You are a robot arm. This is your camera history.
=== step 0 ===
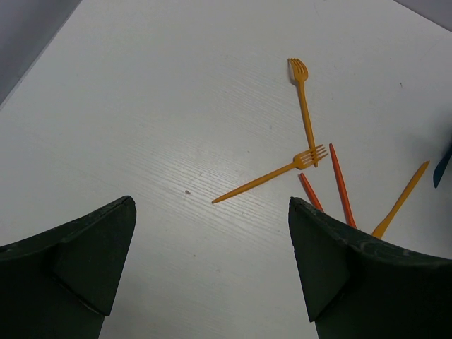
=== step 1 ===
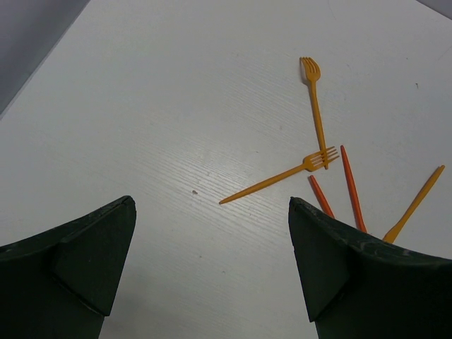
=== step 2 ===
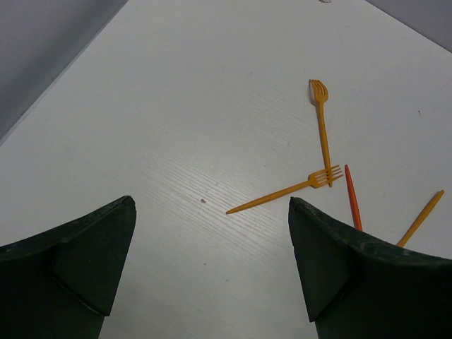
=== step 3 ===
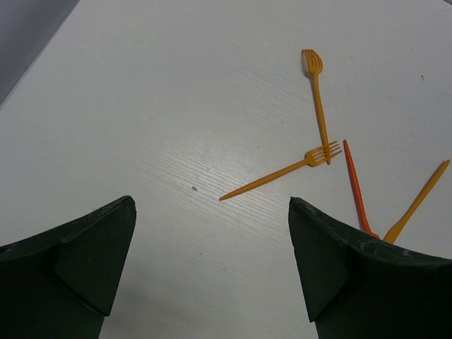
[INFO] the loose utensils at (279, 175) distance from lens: 14.5 inches.
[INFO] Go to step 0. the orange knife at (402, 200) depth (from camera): 16.2 inches.
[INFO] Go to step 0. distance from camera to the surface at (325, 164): 15.9 inches.
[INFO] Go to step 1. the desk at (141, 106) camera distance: 14.4 inches.
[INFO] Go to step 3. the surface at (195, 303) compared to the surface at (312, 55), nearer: The surface at (195, 303).
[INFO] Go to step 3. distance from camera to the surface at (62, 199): 12.6 inches.
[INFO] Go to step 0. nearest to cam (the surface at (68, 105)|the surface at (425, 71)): The surface at (68, 105).
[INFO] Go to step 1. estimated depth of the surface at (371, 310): 2.7 inches.
